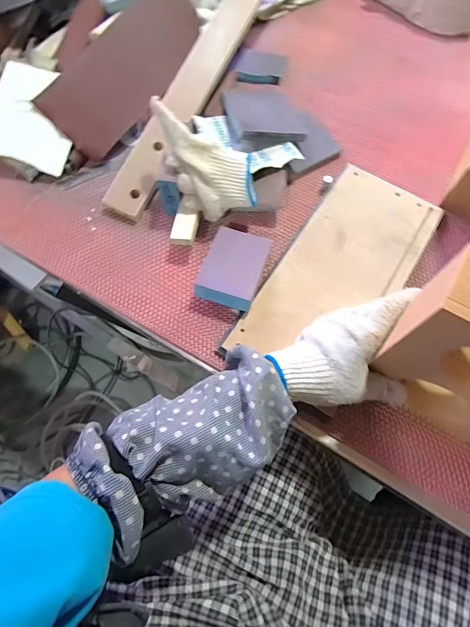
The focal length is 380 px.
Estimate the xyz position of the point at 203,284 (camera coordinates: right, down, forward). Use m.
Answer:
(-0.035, -0.032, 0.420)

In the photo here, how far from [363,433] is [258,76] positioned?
1.755ft

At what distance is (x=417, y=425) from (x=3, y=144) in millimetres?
643

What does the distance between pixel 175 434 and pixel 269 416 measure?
8.7cm

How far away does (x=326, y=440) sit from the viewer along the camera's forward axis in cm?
40.3

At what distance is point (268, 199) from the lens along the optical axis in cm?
49.2

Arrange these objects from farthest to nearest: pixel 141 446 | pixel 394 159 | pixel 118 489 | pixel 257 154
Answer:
1. pixel 394 159
2. pixel 257 154
3. pixel 141 446
4. pixel 118 489

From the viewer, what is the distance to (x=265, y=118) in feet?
1.758

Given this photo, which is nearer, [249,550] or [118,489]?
[118,489]

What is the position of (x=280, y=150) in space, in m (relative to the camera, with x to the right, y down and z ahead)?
(0.062, -0.221, 0.511)

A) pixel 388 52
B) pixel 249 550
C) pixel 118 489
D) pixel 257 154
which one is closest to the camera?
pixel 118 489

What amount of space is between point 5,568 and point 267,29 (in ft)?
2.534

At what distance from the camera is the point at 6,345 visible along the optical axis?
1069 millimetres

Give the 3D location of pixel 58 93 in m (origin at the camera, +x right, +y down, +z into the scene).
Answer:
(-0.226, -0.283, 0.484)

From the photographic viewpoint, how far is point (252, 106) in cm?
54.2

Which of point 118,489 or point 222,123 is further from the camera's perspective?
point 222,123

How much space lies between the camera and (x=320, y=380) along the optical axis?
0.353 m

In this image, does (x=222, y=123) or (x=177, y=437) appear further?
(x=222, y=123)

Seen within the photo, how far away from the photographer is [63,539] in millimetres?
247

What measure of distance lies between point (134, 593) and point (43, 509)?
18.8cm

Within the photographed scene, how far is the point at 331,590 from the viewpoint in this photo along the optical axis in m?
0.422

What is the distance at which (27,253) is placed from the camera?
1.603 ft

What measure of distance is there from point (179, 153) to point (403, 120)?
383 millimetres
